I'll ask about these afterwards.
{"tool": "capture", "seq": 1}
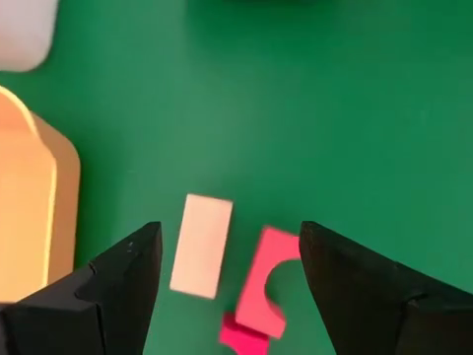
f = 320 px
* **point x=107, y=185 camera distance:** 9 inches
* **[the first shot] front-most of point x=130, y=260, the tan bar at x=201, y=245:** point x=130, y=260
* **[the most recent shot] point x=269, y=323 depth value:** 8 inches
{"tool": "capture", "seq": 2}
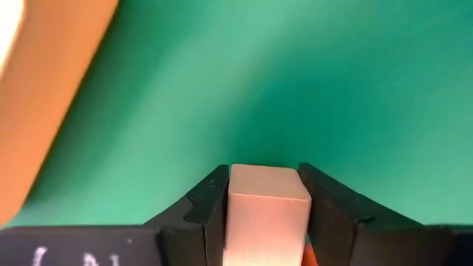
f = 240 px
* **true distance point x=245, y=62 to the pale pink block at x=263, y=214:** 3 inches
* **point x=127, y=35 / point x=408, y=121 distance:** 6 inches
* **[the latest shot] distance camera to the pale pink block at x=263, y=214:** 3 inches
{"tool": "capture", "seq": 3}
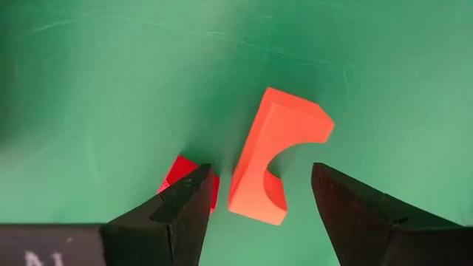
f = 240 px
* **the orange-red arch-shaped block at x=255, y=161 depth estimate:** 4 inches
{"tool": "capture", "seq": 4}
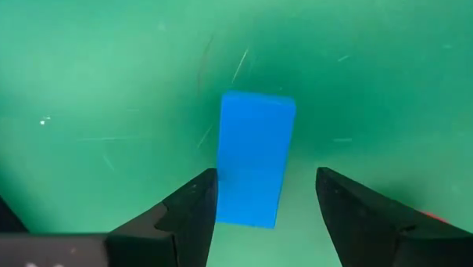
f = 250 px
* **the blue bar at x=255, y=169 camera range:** 4 inches
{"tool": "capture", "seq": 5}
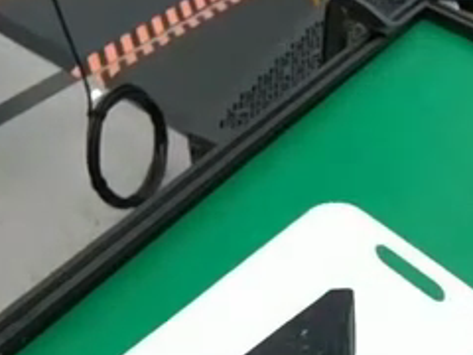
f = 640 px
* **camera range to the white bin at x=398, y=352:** 16 inches
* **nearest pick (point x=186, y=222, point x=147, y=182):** point x=186, y=222
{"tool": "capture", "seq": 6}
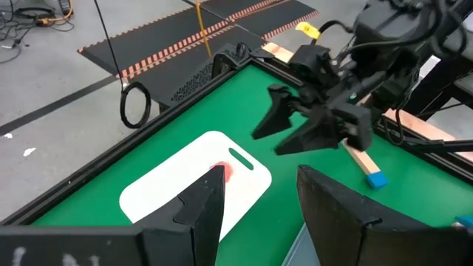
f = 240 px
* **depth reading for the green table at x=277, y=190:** 18 inches
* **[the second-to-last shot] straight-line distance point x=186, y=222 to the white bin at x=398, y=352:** 8 inches
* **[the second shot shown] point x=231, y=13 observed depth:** 4 inches
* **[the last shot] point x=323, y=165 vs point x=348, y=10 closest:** point x=323, y=165
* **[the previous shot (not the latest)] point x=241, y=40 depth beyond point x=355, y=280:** 66 inches
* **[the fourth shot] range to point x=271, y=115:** 4 inches
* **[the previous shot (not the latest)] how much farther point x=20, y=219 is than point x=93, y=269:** 46 inches
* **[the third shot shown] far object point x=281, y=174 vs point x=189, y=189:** point x=281, y=174
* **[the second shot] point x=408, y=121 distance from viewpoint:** 4 inches
